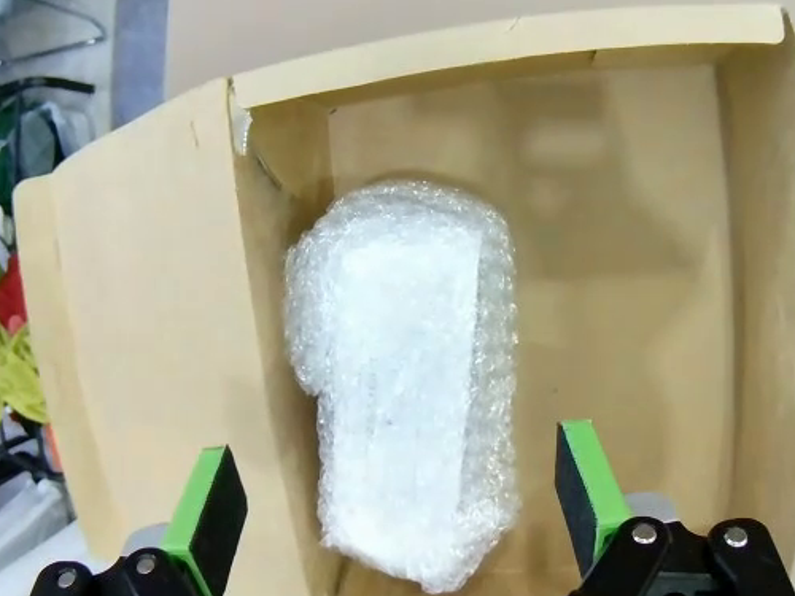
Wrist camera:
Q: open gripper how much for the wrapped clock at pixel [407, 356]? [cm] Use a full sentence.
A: The span of the wrapped clock at pixel [407, 356] from edge to edge is 7.5 cm.
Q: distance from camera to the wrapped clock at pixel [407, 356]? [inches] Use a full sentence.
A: Looking through the camera, the wrapped clock at pixel [407, 356] is about 7.1 in away.
